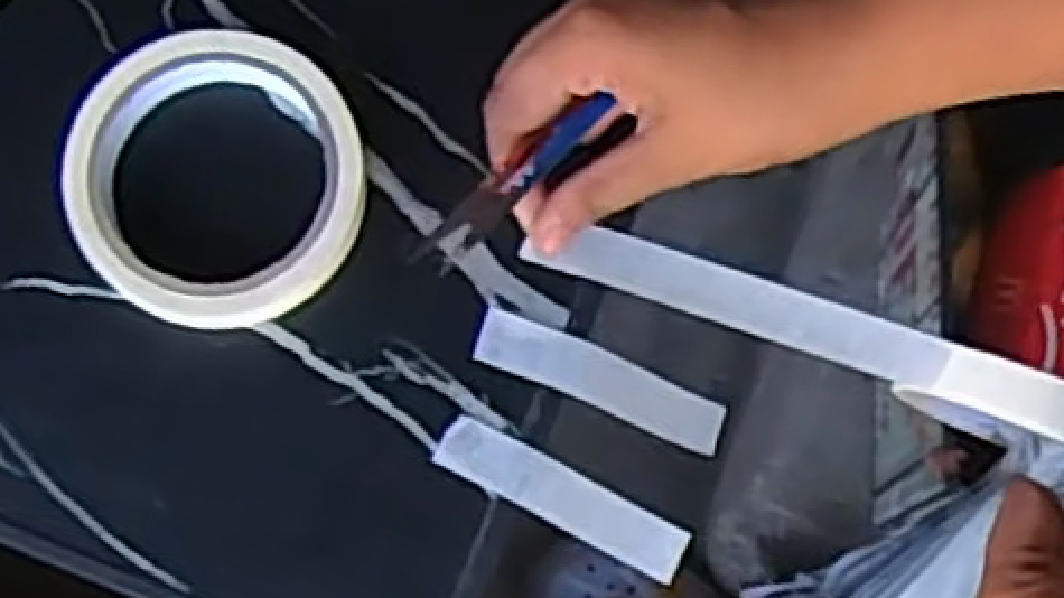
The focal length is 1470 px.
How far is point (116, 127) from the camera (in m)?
0.476
